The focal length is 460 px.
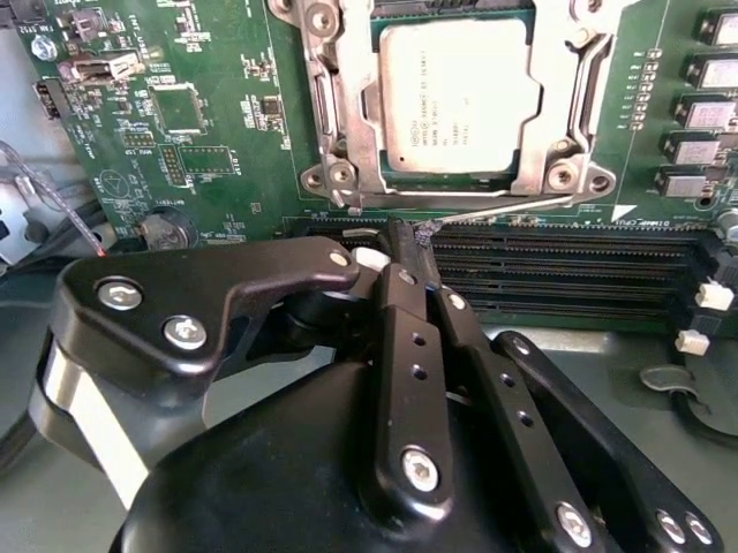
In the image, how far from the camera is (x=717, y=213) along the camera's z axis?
142 millimetres

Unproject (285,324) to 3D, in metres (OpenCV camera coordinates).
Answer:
(-0.020, 0.012, 0.110)

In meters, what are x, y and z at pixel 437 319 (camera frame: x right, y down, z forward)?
(0.018, 0.012, 0.116)

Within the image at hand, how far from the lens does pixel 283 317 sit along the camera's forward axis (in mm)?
110

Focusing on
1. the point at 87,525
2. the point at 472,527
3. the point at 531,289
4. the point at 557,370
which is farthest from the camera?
the point at 531,289

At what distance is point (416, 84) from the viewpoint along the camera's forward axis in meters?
0.129

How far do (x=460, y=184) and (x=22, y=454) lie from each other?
0.177 m

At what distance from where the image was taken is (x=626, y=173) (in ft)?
0.458

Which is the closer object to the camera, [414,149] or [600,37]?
[600,37]

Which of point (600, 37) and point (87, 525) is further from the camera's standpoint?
point (87, 525)

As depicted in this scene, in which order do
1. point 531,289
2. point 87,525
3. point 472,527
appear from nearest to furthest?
point 472,527 → point 87,525 → point 531,289

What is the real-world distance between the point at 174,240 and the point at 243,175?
0.044m

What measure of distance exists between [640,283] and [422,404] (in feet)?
0.399

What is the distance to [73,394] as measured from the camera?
73mm

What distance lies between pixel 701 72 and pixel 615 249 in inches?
2.26

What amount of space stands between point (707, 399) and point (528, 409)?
0.359 ft

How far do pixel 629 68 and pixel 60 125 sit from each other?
0.208 meters

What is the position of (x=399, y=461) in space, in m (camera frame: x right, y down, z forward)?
(0.004, 0.026, 0.063)

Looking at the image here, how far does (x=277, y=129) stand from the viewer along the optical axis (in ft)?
0.504

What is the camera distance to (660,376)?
6.30 inches

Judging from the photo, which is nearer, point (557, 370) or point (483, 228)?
point (557, 370)

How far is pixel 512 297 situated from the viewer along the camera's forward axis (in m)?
0.174

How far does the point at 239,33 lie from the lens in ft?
0.451
